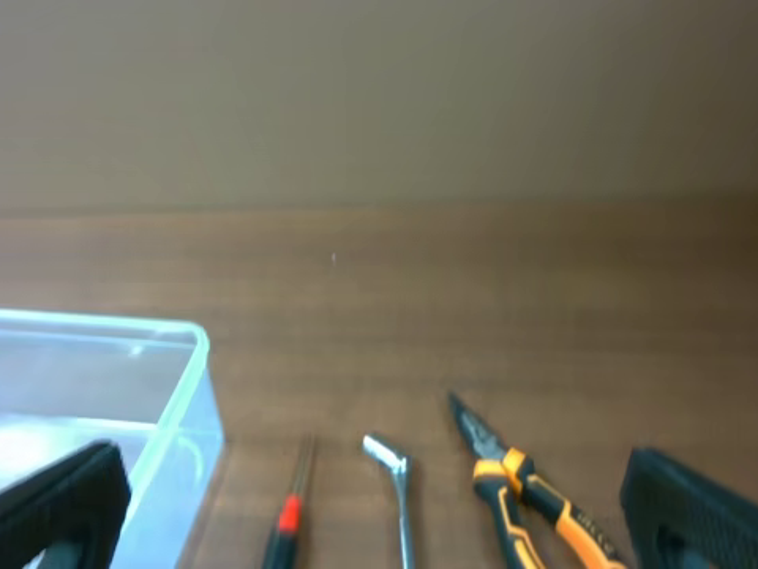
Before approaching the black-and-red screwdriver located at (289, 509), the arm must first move 53 millimeters to the left and 182 millimeters down.
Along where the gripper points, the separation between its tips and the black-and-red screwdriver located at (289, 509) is 152 millimeters.
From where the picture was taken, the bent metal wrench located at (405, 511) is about 314 millimeters away.
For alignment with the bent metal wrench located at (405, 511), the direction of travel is right.
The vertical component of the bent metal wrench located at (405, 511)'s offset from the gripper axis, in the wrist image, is 187 millimeters down.
